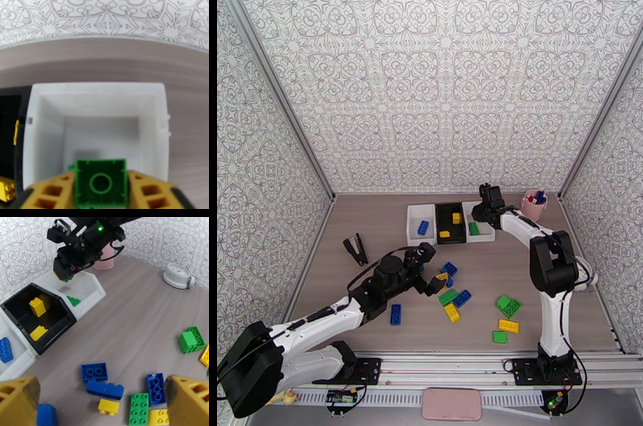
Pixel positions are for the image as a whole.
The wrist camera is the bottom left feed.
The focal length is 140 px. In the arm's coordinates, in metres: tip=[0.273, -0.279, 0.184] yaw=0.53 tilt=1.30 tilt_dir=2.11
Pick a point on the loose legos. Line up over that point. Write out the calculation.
Loose legos: at (104, 389)
Where the gripper would land: (103, 414)
Gap right in the picture ~ 0.002 m
Gap up in the picture ~ 0.044 m
Picture right, in the arm's axes = (cos(yaw), sin(yaw)) = (cos(0.53), sin(0.53)) = (0.863, 0.506)
Picture up, in the arm's axes = (-sin(yaw), cos(yaw)) = (-0.506, 0.863)
Move = gap right * picture right + gap up * picture up = 0.002 * (0.863, 0.506) + 0.044 * (-0.506, 0.863) = (-0.021, 0.039) m
New position = tip + move = (0.273, -0.279) + (-0.021, 0.039) = (0.252, -0.240) m
Distance to move = sqrt((-0.021)**2 + 0.039**2) = 0.044 m
Already lined up (within 0.02 m)? 0.044 >= 0.02, so no
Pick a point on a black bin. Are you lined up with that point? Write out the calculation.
Black bin: at (70, 315)
Where the gripper would land: (103, 414)
Gap right in the picture ~ -0.072 m
Gap up in the picture ~ 0.210 m
Picture right, in the arm's axes = (cos(yaw), sin(yaw)) = (cos(0.53), sin(0.53)) = (0.863, 0.506)
Picture up, in the arm's axes = (-sin(yaw), cos(yaw)) = (-0.506, 0.863)
Move = gap right * picture right + gap up * picture up = -0.072 * (0.863, 0.506) + 0.210 * (-0.506, 0.863) = (-0.168, 0.145) m
New position = tip + move = (0.273, -0.279) + (-0.168, 0.145) = (0.105, -0.134) m
Distance to move = sqrt((-0.168)**2 + 0.145**2) = 0.222 m
Lined up (within 0.02 m)? 0.222 >= 0.02, so no
